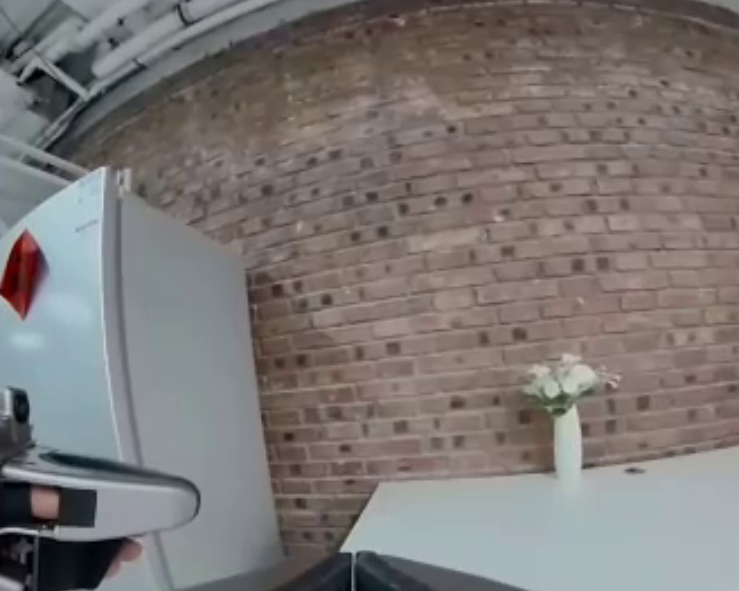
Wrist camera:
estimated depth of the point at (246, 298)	1041 mm
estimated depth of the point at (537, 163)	990 mm
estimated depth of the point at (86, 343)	483 mm
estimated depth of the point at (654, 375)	807 mm
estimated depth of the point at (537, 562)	411 mm
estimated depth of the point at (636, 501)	540 mm
